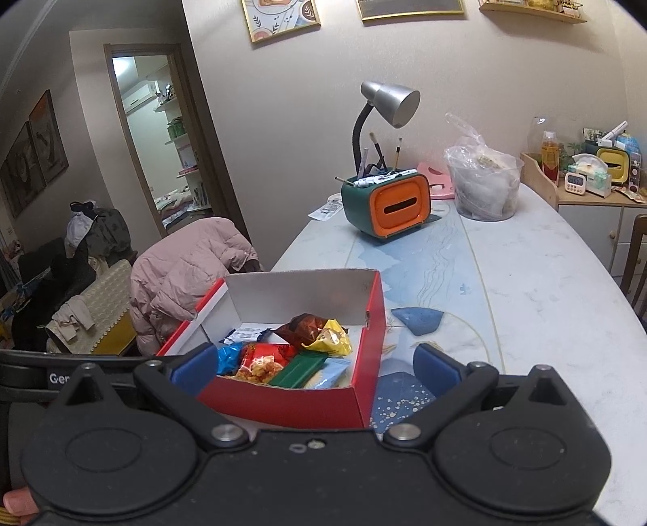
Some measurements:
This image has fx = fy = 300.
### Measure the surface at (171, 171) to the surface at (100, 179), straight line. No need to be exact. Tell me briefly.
About 77 inches apart.

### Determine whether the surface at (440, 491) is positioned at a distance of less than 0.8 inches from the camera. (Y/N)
N.

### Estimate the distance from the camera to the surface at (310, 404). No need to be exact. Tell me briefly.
Close to 11 inches.

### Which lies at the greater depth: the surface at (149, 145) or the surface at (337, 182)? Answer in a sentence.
That's the surface at (149, 145).

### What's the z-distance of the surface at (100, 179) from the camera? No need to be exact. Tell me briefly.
Close to 60 inches.

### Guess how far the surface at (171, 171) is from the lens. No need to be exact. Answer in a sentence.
I'd estimate 131 inches.

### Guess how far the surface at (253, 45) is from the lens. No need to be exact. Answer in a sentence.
Its depth is about 37 inches.

